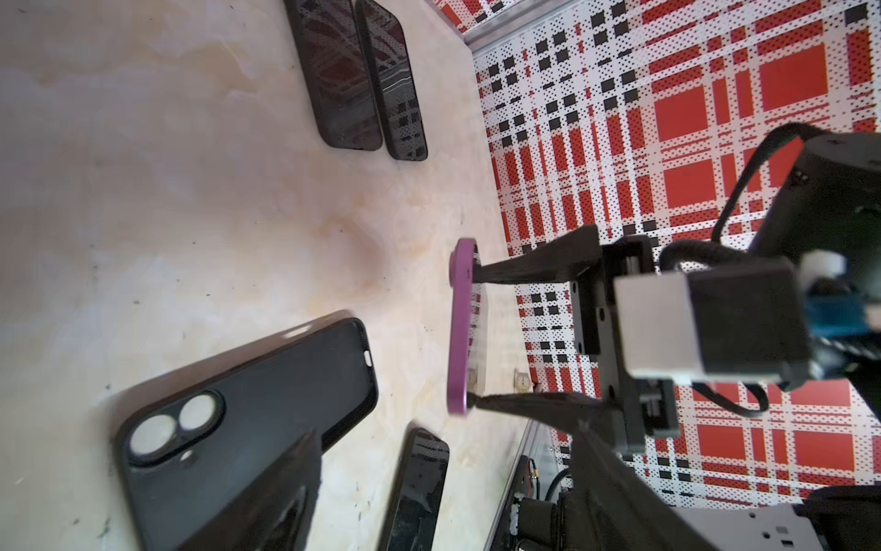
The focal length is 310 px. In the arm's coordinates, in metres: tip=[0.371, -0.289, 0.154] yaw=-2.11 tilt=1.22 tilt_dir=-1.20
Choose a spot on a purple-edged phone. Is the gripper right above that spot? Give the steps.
Purple-edged phone: at (466, 372)
Going straight down, the gripper lands at: (207, 433)
Offset right in the image ≈ 0.055 m
Offset up in the image ≈ 0.026 m
Image right, in the arm's axes = (cos(yaw), sin(yaw)) = (cos(-2.11), sin(-2.11)) = (-0.513, -0.858)
Image up, in the arm's axes = (-sin(yaw), cos(yaw)) = (0.858, -0.513)
Move = offset right · image right + offset up · image up = 0.055 · (-0.513, -0.858) + 0.026 · (0.858, -0.513) = (-0.006, -0.061) m
New position = tip + move = (0.371, -0.289) + (-0.006, -0.061) = (0.365, -0.350) m
Length of the move = √((-0.006)² + (-0.061)²) = 0.061 m
Lined up (within 0.02 m)? 0.061 ≥ 0.02, so no
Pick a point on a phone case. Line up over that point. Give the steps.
Phone case: at (307, 385)
Going straight down, the gripper lands at: (207, 433)
Offset right in the image ≈ 0.055 m
Offset up in the image ≈ 0.023 m
Image right, in the arm's axes = (cos(yaw), sin(yaw)) = (cos(-2.11), sin(-2.11)) = (-0.513, -0.858)
Image up, in the arm's axes = (-sin(yaw), cos(yaw)) = (0.858, -0.513)
Move = offset right · image right + offset up · image up = 0.055 · (-0.513, -0.858) + 0.023 · (0.858, -0.513) = (-0.008, -0.059) m
New position = tip + move = (0.371, -0.289) + (-0.008, -0.059) = (0.363, -0.348) m
Length of the move = √((-0.008)² + (-0.059)²) = 0.060 m
Lined up before moving (within 0.02 m)? 0.060 ≥ 0.02, so no
